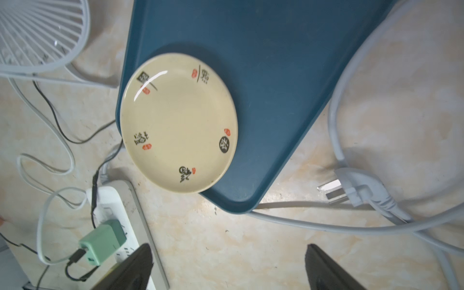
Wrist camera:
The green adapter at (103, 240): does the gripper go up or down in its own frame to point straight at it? In gripper coordinates, pointing straight at the green adapter at (103, 240) requires the gripper to move down.
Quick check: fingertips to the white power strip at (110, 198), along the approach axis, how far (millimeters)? Roughly 131 millimeters.
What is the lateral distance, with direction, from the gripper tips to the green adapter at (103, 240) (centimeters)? It's 18.6 centimeters to the left.
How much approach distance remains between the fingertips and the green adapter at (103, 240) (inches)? Roughly 3.7 inches.
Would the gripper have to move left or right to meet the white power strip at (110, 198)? Should be left.
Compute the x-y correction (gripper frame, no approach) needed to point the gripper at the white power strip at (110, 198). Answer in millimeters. Move the gripper 187 millimeters to the left and 86 millimeters down.
